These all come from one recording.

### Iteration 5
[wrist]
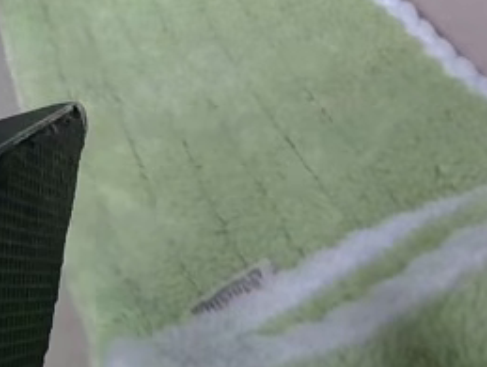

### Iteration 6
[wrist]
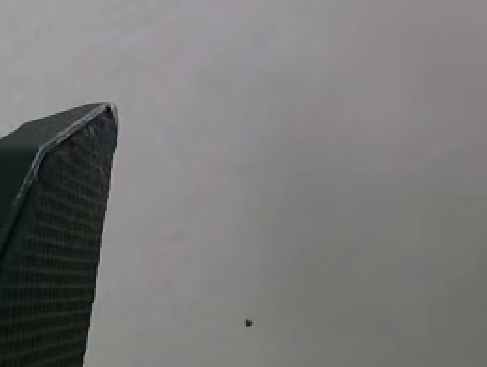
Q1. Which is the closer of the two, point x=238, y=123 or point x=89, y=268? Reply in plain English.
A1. In this photo, of point x=238, y=123 and point x=89, y=268, the one closer to the camera is point x=89, y=268.

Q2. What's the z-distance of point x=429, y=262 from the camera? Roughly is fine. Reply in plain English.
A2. The camera sees point x=429, y=262 at a depth of 15 centimetres.

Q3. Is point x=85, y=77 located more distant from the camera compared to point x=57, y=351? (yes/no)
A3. yes

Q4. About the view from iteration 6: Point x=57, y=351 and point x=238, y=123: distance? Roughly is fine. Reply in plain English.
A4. The estimated distance from point x=238, y=123 to point x=57, y=351 is 12 centimetres.

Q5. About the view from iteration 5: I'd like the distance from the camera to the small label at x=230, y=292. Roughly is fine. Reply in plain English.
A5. By my estimate, the small label at x=230, y=292 is 16 centimetres from the camera.

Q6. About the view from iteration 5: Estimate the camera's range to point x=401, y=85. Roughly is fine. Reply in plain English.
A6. The camera is separated from point x=401, y=85 by 19 centimetres.

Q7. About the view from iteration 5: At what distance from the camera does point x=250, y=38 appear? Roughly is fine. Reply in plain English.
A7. Measured from the camera, point x=250, y=38 is 23 centimetres away.

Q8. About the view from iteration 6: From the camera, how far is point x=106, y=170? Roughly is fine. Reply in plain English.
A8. Seen from the camera, point x=106, y=170 lies at a depth of 10 centimetres.

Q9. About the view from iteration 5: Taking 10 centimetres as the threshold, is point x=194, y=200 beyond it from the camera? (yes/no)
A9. yes

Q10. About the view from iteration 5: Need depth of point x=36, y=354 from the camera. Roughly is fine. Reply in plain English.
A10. The camera is separated from point x=36, y=354 by 9 centimetres.

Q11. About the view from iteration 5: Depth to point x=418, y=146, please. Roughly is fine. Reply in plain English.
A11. The distance from the camera to point x=418, y=146 is 18 centimetres.

